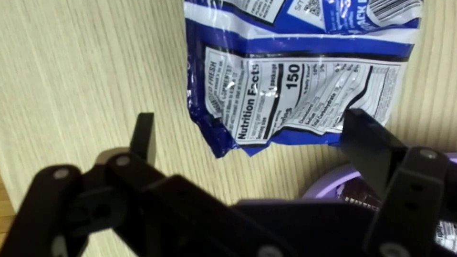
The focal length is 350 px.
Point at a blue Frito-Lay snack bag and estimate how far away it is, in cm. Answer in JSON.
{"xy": [281, 70], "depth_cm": 16.6}
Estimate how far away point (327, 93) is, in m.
0.176
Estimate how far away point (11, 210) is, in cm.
110.6
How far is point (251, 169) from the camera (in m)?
0.250
